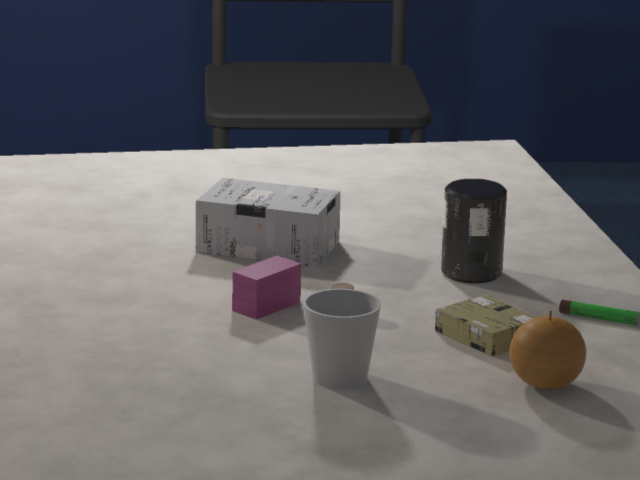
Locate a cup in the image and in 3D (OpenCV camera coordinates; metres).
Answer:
[341, 335], at (0.022, 0.096, 1.846)

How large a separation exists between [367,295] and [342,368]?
0.280 ft

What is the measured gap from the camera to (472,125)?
476.3cm

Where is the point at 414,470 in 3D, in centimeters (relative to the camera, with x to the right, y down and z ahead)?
(8.8, 21.5, 170.7)

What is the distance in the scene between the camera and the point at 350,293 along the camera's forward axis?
1.909m

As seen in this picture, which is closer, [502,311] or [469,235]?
[502,311]

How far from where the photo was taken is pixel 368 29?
466.0 centimetres

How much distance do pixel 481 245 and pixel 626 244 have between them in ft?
6.985

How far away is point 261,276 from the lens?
6.705 feet

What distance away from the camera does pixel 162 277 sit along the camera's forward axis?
2.168m

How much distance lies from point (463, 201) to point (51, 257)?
0.507m

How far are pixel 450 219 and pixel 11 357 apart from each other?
549mm

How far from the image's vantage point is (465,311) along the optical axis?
2.014 metres

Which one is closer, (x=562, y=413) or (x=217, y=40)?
(x=562, y=413)

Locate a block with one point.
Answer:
(266, 287)

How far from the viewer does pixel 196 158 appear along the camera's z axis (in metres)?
2.620

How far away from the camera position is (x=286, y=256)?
221.7 centimetres

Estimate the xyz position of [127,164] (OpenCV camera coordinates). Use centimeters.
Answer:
(-27.2, -10.7, 258.6)

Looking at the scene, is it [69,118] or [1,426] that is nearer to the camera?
[1,426]
